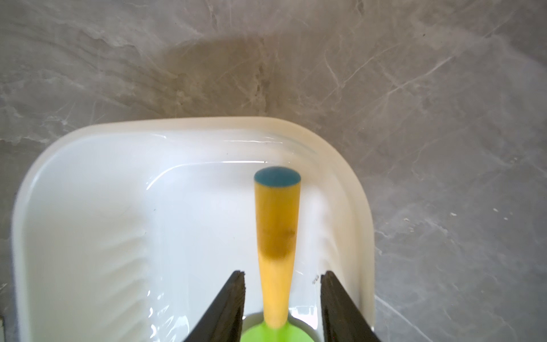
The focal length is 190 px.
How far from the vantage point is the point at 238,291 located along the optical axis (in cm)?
8.2

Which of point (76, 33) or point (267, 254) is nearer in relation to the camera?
point (267, 254)

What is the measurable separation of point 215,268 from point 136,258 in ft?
0.188

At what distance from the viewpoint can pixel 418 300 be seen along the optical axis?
14.5 cm

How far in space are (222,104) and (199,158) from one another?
42mm

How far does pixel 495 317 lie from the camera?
0.142 m

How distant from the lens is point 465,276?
142 mm

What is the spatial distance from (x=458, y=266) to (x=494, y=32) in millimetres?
157

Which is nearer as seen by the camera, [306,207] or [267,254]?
[267,254]

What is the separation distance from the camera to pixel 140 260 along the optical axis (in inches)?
5.70

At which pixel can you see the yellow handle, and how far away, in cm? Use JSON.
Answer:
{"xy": [277, 222], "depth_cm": 10.8}

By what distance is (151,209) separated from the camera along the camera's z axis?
0.486 feet

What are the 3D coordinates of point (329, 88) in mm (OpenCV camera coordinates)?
(37, -58, 142)

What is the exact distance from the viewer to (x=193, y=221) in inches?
5.86

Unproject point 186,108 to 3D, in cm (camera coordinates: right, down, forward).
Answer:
(-7.1, -4.6, 14.9)

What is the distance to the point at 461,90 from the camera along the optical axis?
0.447ft

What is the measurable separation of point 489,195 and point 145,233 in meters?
0.256
